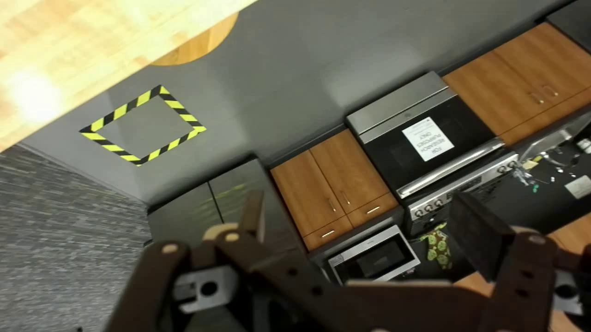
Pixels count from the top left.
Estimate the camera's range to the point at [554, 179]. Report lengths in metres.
around 2.550 m
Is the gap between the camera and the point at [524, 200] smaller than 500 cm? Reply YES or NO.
YES
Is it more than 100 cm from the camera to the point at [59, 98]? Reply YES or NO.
NO
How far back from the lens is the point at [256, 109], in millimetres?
around 2091 mm
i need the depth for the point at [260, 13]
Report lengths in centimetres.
around 157.2 cm
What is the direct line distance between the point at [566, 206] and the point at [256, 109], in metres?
around 2.342 m
